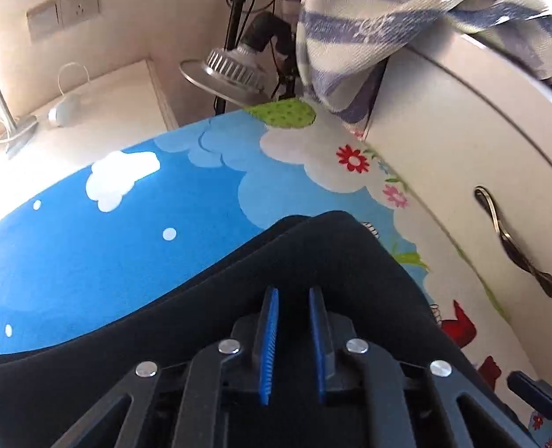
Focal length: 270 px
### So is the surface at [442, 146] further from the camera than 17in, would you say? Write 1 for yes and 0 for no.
0

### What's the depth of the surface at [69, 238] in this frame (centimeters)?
21cm

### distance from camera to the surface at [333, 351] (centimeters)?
8cm

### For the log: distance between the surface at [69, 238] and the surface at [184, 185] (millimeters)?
130mm

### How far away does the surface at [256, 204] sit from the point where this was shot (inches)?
10in

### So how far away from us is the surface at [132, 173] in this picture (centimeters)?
26cm

